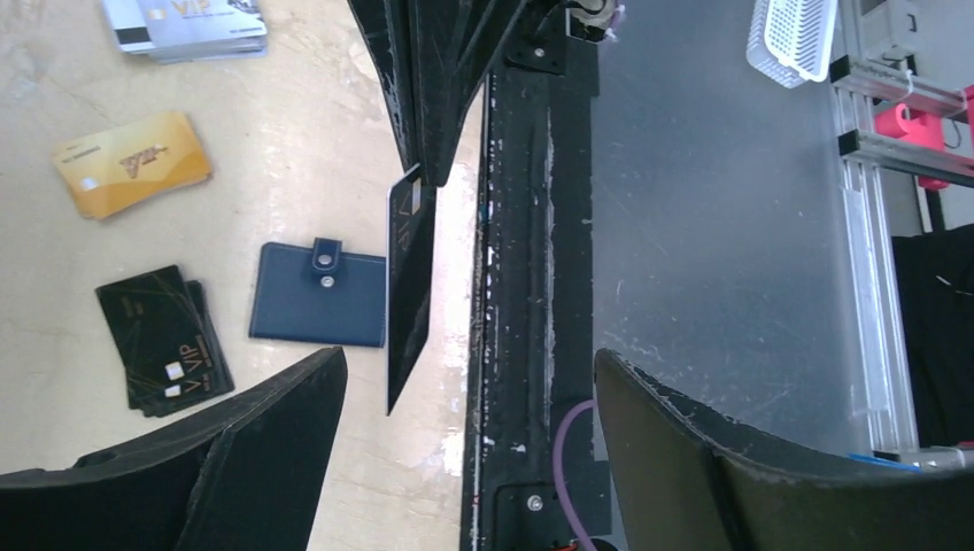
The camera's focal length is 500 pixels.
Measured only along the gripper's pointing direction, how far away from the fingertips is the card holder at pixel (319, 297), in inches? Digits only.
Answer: 6.9
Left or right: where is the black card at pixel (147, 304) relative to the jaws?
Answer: left
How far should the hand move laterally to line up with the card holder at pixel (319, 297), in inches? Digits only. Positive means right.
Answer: -5.2
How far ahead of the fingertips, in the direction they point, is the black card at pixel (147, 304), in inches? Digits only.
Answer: 5.6
